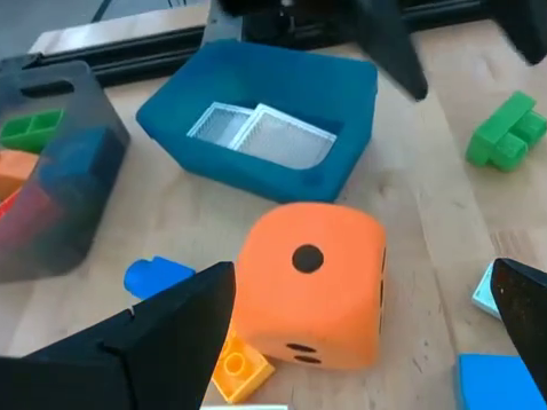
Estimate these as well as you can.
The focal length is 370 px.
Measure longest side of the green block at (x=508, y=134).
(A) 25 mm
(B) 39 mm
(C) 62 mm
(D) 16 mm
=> C
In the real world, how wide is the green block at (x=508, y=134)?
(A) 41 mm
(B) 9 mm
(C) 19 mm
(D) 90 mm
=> A
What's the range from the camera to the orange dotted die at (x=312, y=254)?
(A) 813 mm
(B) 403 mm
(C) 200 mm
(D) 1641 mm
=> C
